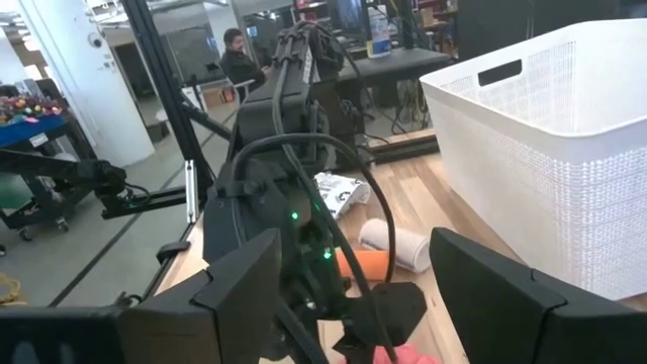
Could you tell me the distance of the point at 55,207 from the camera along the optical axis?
285.9 centimetres

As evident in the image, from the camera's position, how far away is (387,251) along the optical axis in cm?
45.5

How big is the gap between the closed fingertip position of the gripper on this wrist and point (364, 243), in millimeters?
402

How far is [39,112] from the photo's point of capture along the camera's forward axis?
2.92 meters

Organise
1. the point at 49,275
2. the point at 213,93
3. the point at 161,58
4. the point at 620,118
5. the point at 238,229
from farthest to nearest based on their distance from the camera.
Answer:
the point at 213,93
the point at 49,275
the point at 161,58
the point at 620,118
the point at 238,229

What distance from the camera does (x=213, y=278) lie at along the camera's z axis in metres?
0.07

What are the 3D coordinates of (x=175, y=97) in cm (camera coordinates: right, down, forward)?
(-32.9, -19.1, 72.2)

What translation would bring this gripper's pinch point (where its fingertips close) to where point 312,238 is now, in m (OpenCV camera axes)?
(-0.020, 0.023, 0.144)

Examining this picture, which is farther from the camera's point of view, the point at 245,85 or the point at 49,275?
the point at 245,85

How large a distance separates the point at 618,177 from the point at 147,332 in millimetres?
358

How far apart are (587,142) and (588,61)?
1.407 feet

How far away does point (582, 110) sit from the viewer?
0.59 metres

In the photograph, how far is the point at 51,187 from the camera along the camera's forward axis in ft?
9.70

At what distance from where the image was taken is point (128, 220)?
2.80 m

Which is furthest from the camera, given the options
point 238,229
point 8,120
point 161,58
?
point 8,120

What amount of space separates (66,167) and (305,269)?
2.402 ft

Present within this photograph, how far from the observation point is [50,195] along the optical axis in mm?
2848

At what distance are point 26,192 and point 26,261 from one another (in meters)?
0.73

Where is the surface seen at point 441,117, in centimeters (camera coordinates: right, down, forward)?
(18.8, -10.7, 52.8)

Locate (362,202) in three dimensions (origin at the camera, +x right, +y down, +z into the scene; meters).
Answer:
(0.074, 0.036, 0.648)

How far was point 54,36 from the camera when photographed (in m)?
3.36

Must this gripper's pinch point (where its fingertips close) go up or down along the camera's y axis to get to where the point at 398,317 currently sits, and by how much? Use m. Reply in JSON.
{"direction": "down", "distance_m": 0.081}

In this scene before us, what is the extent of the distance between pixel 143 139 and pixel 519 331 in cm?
450.0

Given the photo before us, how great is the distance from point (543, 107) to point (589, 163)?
40.3 centimetres

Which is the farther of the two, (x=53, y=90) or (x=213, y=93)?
(x=213, y=93)

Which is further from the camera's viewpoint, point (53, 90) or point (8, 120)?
point (53, 90)

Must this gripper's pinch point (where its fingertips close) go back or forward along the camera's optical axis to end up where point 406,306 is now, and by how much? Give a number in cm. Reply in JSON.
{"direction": "forward", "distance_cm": 14.8}
